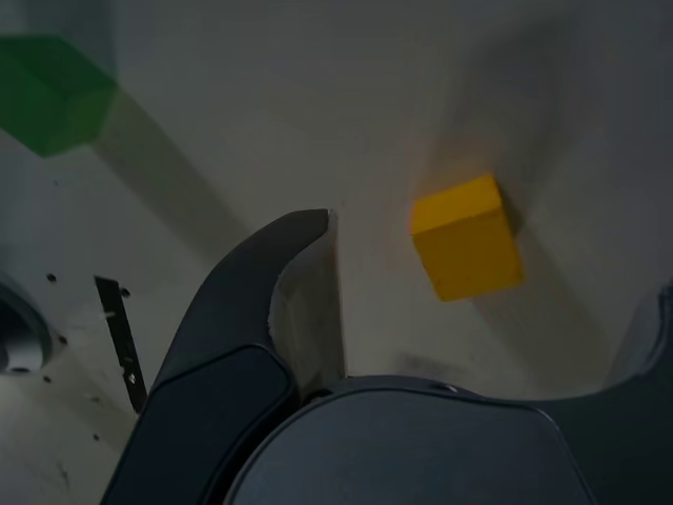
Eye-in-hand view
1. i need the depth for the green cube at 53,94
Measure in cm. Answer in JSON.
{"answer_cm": 19.3}
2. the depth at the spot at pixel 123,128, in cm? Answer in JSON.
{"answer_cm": 23.5}
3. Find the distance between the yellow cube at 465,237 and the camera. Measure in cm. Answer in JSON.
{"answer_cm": 17.7}
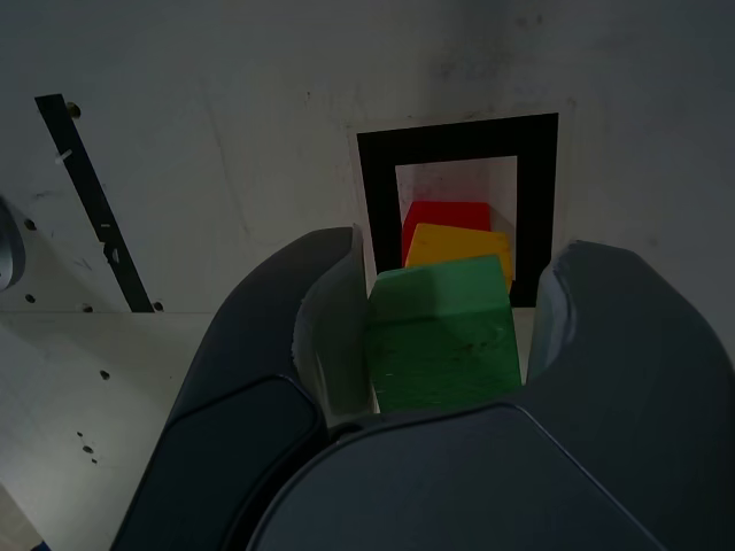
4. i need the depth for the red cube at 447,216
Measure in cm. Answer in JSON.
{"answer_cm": 22.3}
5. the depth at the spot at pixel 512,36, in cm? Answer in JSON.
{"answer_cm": 19.5}
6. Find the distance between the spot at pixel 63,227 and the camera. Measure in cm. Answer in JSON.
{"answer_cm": 30.4}
